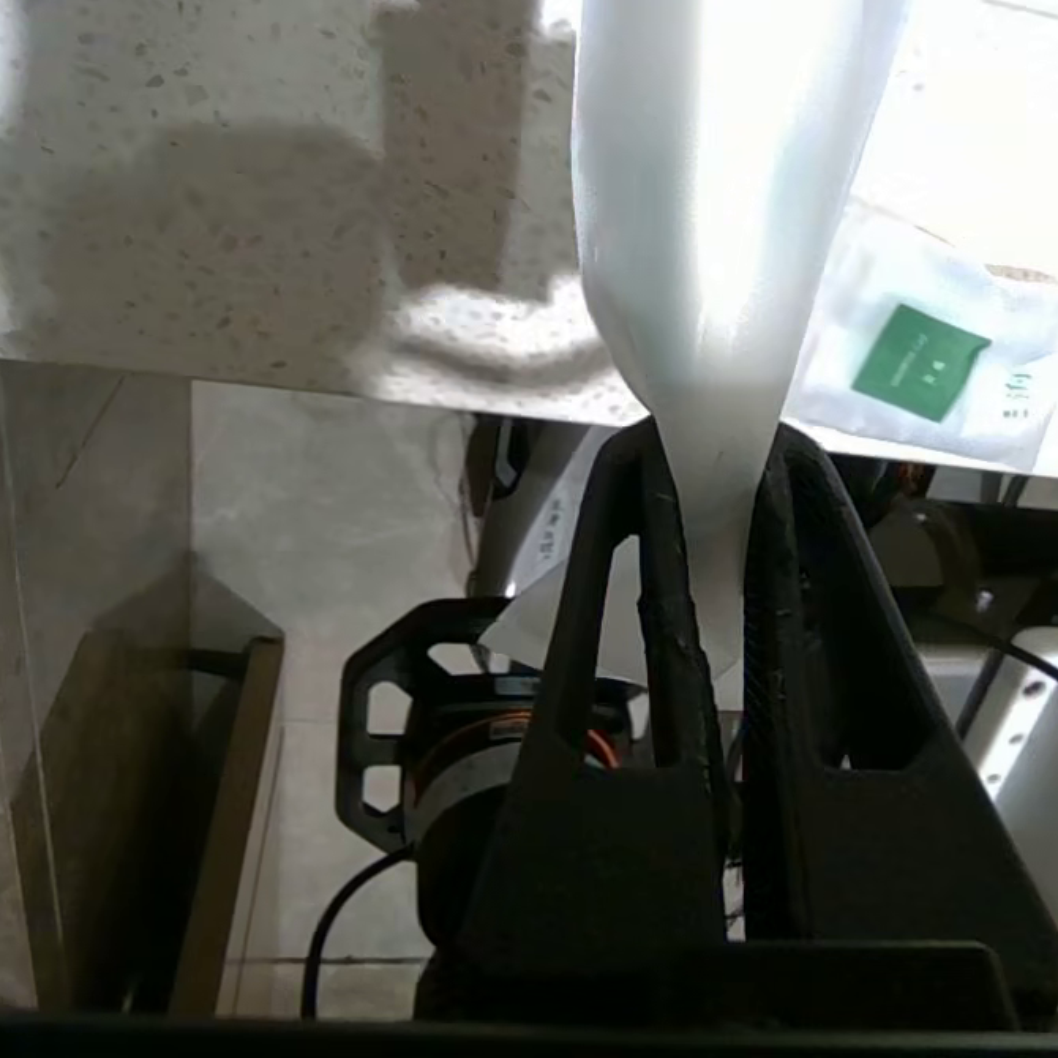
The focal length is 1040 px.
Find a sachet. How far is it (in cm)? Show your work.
Position in the image: (956, 356)
Edge pixels: (918, 447), (986, 264)
Size in the image = sqrt((986 - 918)**2 + (447 - 264)**2) = 195 px
Physical size ~ 5.4 cm
Depth = focal length * physical size / size in the image = 1040 * 5.4 / 195 = 28.8 cm
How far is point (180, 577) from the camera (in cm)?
113.6
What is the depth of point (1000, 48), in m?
0.257
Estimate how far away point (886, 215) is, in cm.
27.1
